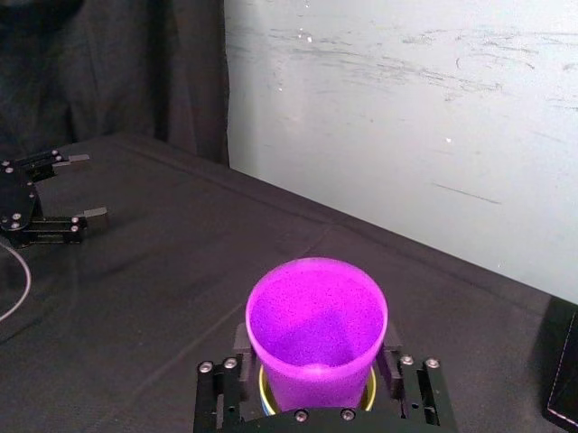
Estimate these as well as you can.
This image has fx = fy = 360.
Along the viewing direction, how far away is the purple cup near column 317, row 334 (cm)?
Estimated at 19.6 cm.
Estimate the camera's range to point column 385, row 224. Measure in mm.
Depth: 793 mm.
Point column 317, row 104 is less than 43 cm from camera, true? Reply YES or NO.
NO.
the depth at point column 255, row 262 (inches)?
I'd estimate 16.5 in.
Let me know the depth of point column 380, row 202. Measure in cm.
Maybe 77.6 cm.
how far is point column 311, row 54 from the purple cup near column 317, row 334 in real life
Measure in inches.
About 26.6 in, straight-line.
